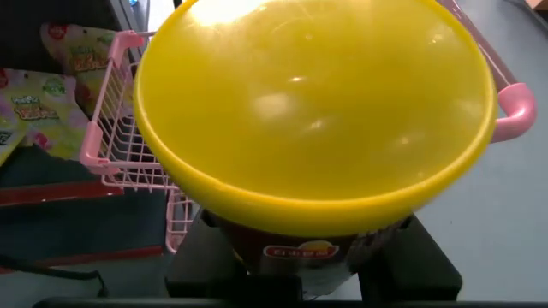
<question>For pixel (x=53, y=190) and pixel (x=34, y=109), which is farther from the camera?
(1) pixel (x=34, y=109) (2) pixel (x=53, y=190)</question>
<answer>2</answer>
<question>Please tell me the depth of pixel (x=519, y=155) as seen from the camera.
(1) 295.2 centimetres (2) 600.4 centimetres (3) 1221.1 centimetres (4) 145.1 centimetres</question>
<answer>4</answer>
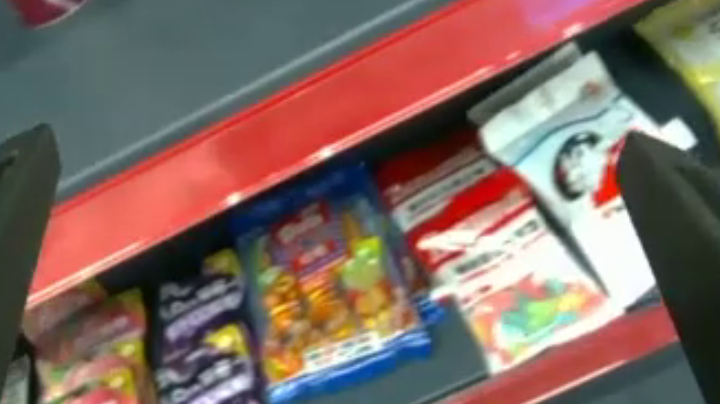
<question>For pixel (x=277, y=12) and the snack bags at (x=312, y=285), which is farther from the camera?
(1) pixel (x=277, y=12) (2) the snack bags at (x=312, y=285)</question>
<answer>2</answer>
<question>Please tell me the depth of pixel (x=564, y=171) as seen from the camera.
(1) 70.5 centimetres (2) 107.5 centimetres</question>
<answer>1</answer>
